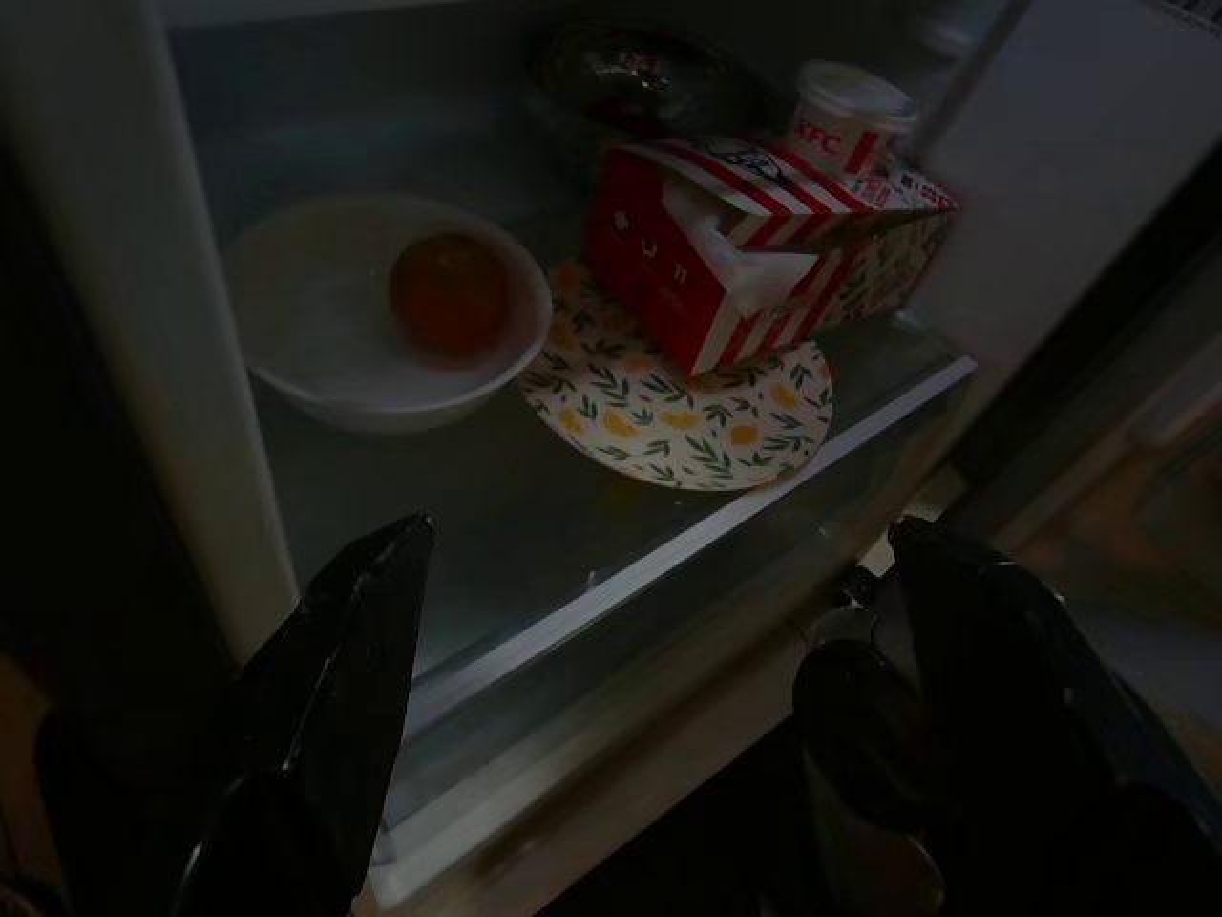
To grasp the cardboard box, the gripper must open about 9 centimetres.
